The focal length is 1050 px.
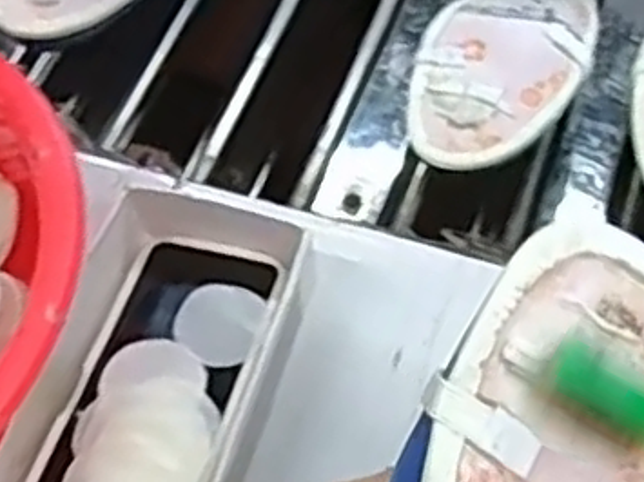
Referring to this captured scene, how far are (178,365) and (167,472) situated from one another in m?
0.057

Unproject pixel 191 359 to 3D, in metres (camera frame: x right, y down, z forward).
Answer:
(-0.062, 0.059, 0.535)

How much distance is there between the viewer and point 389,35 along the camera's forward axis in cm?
71.3

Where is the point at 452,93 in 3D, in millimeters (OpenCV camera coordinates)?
(74, -84, 590)

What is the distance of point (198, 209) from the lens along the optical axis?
1.968ft

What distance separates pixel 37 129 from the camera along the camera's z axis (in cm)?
51.6

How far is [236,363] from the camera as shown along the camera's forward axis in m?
0.539

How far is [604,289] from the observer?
0.932 ft

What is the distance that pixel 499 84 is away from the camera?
581 millimetres

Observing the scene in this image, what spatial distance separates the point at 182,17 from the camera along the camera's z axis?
0.748 meters

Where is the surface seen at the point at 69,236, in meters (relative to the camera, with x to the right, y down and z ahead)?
(-0.108, -0.002, 0.483)

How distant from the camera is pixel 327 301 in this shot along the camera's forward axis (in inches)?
22.93

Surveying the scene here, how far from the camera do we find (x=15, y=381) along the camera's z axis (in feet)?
1.503
